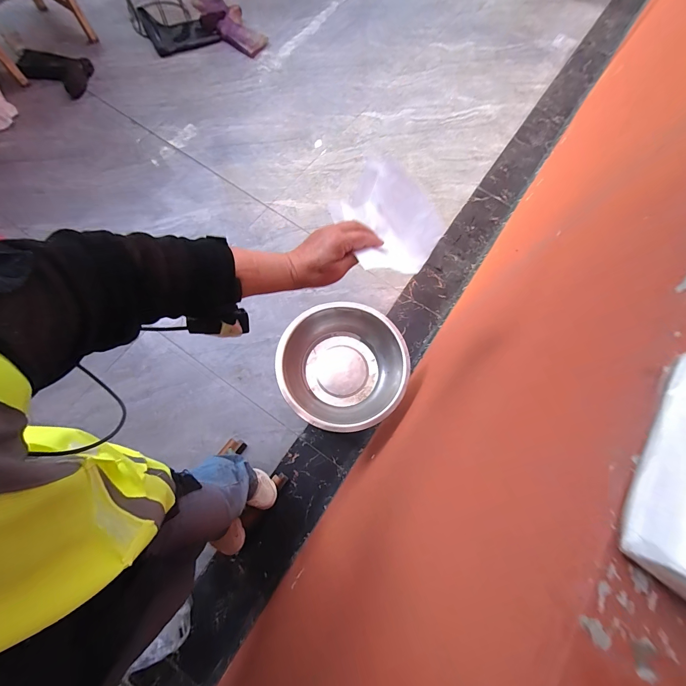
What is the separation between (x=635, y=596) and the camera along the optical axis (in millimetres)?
163

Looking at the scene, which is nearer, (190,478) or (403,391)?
(190,478)

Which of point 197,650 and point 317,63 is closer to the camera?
point 197,650

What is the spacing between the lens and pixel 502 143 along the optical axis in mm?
1833

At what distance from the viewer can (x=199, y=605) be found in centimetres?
112.2

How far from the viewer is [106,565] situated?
9.70 inches

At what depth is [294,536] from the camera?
3.971 ft

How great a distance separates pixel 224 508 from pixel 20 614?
53.3 centimetres

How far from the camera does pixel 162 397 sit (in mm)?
1317

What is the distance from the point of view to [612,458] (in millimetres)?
196

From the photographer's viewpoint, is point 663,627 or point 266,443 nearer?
point 663,627

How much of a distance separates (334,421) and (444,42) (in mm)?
2501

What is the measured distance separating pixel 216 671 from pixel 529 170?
257.0 cm

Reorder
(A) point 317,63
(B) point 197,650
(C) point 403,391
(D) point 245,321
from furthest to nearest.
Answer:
1. (A) point 317,63
2. (B) point 197,650
3. (C) point 403,391
4. (D) point 245,321

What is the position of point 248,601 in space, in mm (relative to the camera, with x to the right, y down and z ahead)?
(-328, 900, 1131)

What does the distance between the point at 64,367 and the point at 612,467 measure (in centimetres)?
37.8

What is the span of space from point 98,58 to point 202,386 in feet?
6.820

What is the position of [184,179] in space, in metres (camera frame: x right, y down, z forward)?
(-0.828, -0.854, 1.700)

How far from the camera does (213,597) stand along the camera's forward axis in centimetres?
113.2

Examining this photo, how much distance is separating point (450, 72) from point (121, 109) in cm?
191.2

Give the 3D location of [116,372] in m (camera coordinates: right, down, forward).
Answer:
(-0.906, 0.118, 1.300)

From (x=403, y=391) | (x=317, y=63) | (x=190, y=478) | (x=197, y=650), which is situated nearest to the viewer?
(x=190, y=478)

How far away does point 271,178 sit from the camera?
1.742m
